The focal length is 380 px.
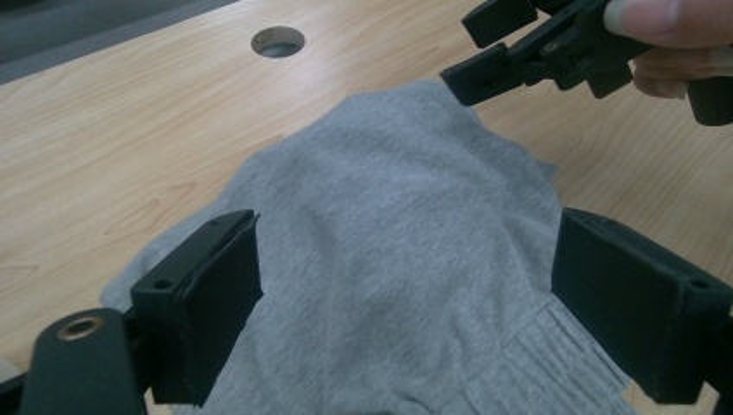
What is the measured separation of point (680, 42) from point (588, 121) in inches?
6.29

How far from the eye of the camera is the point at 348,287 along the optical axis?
0.169 m

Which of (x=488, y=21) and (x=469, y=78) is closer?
(x=469, y=78)

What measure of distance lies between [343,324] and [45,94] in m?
0.316

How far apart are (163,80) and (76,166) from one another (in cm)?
10.0

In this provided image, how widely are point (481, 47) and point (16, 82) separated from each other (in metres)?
0.369

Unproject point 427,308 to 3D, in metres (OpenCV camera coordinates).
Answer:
(0.027, 0.046, 0.170)

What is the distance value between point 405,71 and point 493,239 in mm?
192

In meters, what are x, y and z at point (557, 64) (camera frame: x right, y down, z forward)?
(0.092, -0.069, 0.181)

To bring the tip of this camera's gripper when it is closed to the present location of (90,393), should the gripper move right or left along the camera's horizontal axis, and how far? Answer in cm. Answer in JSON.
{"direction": "left", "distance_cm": 4.5}

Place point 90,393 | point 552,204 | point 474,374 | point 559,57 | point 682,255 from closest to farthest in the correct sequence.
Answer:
point 90,393 < point 474,374 < point 559,57 < point 552,204 < point 682,255

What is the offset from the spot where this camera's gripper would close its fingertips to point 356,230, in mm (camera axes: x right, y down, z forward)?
(-15, 4, 70)

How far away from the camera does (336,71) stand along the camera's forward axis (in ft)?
1.075

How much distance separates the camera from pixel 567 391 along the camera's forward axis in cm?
15.3

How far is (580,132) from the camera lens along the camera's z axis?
0.298 m

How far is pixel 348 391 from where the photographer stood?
160 mm

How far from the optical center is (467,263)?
0.616 ft

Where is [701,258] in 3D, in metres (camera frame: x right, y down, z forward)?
(0.216, 0.033, 0.241)

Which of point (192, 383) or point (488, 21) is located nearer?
point (192, 383)

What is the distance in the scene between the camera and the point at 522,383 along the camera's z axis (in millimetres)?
155

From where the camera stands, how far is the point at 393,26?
0.368 m

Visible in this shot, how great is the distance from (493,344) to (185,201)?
206mm

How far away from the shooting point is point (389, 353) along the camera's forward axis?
166mm

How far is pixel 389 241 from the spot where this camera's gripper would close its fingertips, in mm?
73

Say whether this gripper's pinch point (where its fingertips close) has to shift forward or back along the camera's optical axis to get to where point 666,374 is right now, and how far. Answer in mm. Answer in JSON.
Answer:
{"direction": "back", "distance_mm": 48}

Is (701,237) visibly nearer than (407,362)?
No

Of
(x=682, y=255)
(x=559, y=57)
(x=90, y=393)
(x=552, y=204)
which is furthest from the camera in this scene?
(x=682, y=255)
